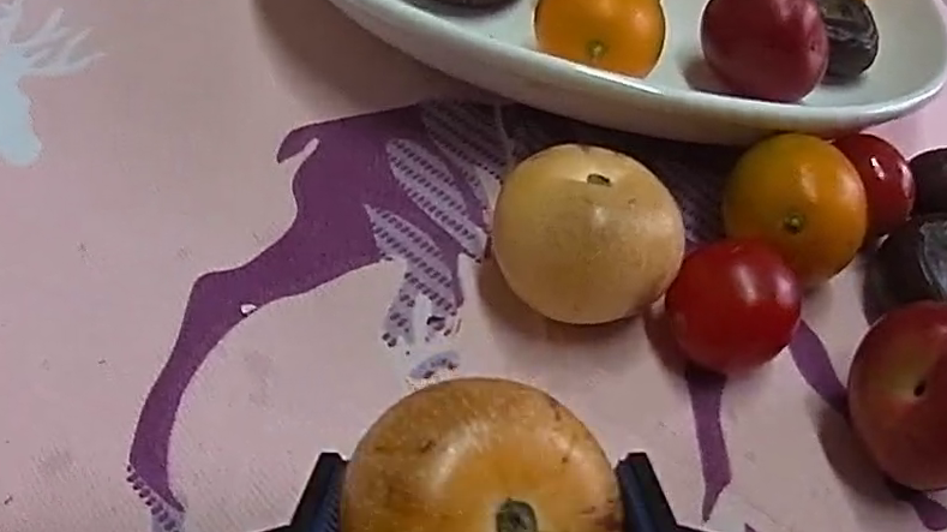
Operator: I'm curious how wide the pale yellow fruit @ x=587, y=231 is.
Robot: 0.040 meters.
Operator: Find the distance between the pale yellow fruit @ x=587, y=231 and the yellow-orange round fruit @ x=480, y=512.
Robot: 0.062 meters.
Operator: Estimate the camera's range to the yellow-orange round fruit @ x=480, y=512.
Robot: 0.100 meters.
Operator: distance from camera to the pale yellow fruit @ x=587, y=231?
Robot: 0.140 meters.
